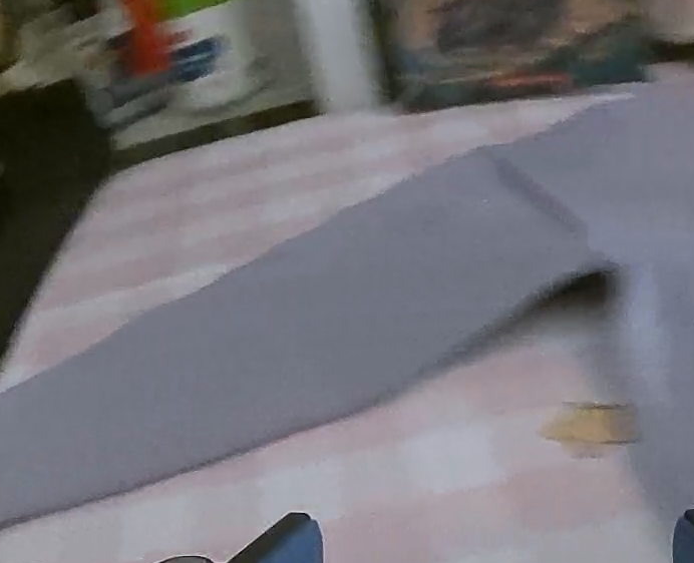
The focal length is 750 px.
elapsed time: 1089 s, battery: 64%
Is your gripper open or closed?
It is open, with its two tips far apart.
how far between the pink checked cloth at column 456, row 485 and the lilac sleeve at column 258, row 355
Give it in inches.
4
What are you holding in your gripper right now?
You don't appear to be holding anything.
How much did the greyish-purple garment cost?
Can't tell from the photo.
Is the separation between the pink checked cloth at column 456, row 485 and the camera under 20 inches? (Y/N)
Y
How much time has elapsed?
1089 s
